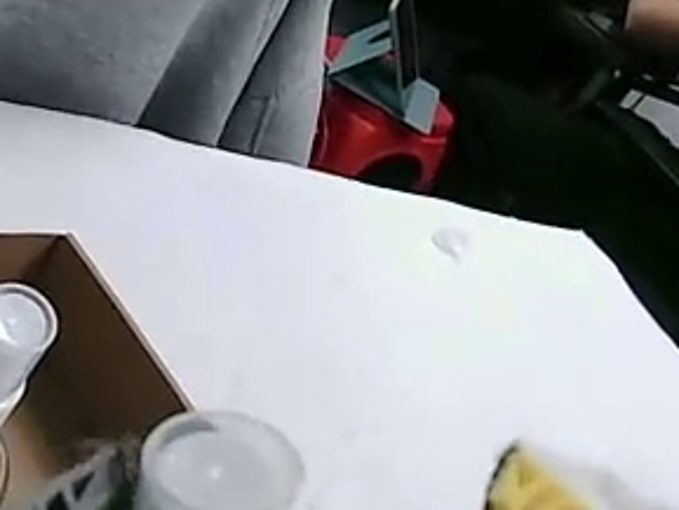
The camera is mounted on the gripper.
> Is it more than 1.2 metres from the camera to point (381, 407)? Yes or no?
no
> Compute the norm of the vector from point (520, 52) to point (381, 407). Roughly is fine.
Straight line: 149 centimetres.
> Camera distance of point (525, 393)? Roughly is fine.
It's roughly 62 centimetres from the lens.
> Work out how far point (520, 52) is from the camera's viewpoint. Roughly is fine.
Depth: 193 centimetres.
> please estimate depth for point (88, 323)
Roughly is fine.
40 centimetres, roughly.
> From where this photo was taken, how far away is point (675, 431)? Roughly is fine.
About 68 centimetres from the camera.
